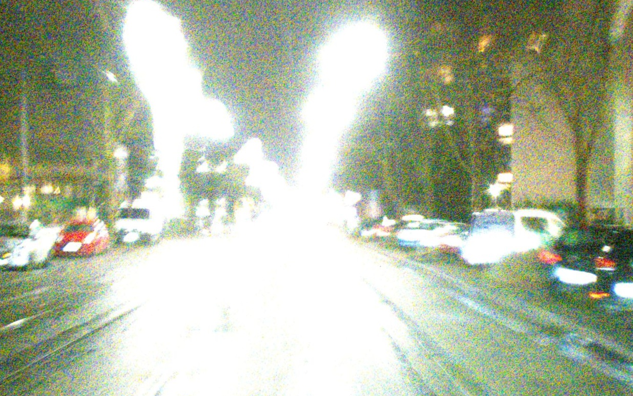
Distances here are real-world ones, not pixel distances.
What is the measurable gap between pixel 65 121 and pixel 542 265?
228 ft

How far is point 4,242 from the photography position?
79.3 feet

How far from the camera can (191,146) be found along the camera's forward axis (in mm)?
71385

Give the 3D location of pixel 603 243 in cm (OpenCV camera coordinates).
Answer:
(442, 67, 1262)

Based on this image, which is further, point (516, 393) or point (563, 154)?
point (563, 154)

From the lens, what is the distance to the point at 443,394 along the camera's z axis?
24.5 ft

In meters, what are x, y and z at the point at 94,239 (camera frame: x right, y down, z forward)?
(-9.13, 1.64, 34.01)

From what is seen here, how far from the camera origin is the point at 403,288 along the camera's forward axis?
18.2 m

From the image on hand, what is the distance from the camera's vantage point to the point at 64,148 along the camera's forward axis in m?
78.7

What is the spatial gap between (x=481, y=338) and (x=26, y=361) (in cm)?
582

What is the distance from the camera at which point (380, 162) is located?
74.2m

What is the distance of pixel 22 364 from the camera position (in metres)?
8.80

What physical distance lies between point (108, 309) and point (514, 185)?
43.2 meters

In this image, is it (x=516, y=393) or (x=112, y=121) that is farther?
(x=112, y=121)

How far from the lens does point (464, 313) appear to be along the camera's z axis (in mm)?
13853

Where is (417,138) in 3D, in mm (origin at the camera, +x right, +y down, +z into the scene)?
(5816, -3270, 47552)

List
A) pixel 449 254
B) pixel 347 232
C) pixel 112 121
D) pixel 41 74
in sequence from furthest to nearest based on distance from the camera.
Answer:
pixel 41 74, pixel 347 232, pixel 112 121, pixel 449 254

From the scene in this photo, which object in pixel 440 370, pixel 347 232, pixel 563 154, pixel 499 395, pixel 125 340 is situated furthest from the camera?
pixel 347 232

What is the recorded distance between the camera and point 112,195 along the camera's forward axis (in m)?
39.8

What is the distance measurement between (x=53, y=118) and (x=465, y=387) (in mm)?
75998

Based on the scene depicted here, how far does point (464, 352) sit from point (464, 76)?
2407 centimetres

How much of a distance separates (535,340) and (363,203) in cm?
6345

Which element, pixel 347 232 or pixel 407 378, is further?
pixel 347 232
